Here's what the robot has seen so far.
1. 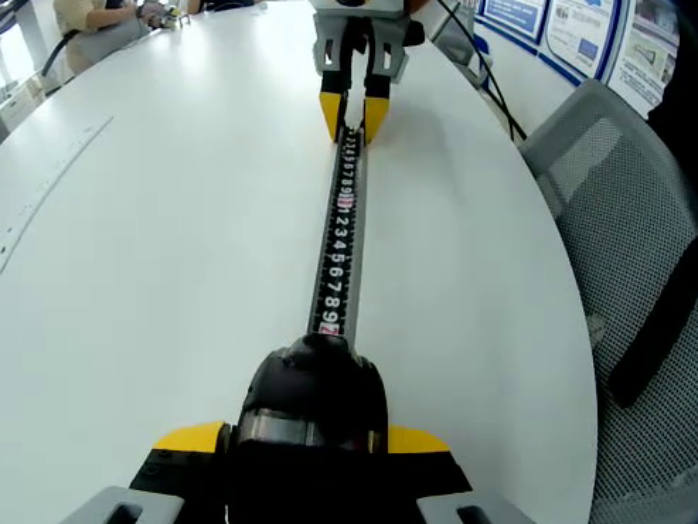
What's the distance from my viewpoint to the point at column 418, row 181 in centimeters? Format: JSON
{"value_cm": 26.1}
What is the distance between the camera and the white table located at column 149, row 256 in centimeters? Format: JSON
{"value_cm": 20.1}
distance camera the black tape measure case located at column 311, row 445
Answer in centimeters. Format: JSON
{"value_cm": 7.1}
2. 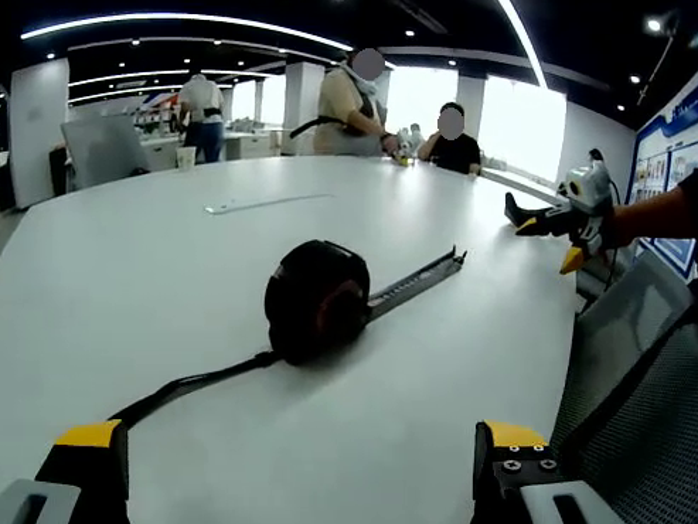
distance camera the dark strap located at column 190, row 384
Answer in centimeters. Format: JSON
{"value_cm": 19.4}
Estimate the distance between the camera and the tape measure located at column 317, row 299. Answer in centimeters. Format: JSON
{"value_cm": 20.1}
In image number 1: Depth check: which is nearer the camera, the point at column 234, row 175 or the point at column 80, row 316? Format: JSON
{"value": "point at column 80, row 316"}
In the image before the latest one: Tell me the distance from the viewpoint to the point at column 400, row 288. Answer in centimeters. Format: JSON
{"value_cm": 20.0}
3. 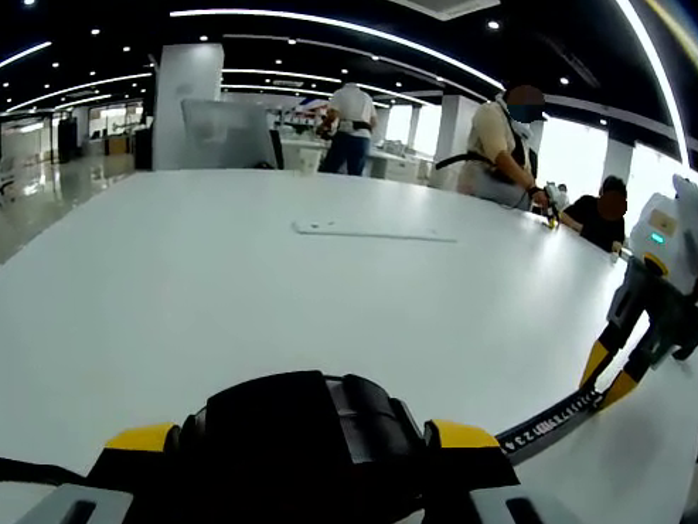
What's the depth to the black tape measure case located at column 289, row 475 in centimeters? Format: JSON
{"value_cm": 5.9}
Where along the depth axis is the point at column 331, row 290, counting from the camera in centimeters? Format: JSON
{"value_cm": 31.9}
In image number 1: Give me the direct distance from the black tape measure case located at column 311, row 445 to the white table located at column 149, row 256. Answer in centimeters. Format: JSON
{"value_cm": 20.7}
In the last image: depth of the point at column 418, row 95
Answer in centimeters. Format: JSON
{"value_cm": 565.4}
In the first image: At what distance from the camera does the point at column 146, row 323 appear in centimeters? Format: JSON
{"value_cm": 17.1}
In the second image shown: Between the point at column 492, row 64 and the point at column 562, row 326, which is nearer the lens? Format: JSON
{"value": "point at column 562, row 326"}
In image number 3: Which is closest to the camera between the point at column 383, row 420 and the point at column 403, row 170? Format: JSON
{"value": "point at column 383, row 420"}
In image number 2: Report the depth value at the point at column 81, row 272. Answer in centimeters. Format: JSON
{"value_cm": 31.0}
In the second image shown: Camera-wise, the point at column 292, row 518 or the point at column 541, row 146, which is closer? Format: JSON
{"value": "point at column 292, row 518"}
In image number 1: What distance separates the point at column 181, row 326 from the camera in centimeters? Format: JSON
{"value_cm": 17.3}
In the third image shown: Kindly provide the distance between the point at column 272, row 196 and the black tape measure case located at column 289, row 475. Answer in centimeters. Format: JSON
{"value_cm": 65.4}
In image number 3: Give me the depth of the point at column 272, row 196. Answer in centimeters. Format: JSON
{"value_cm": 65.9}
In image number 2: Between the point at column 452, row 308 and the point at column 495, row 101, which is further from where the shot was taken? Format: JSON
{"value": "point at column 495, row 101"}
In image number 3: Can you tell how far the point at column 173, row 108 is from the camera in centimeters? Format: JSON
{"value_cm": 335.7}
